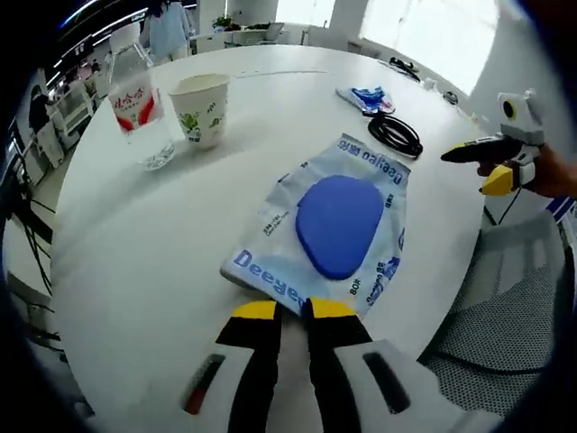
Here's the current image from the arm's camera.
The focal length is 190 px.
From where this photo was taken, how far away is the paper cup seen at (201,108) in centimeters? Return JSON.
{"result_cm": 15.5}

Looking at this photo, what's the depth of the big white tabletop seen at (135,271) in centimeters? Return JSON.
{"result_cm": 12.1}

How much distance separates the camera from the surface at (311,280) in centimeters? Return JSON.
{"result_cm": 13.2}

Depth to the wet wipes pack seen at (338,225), please. Answer in centimeters. Return JSON.
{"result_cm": 15.5}

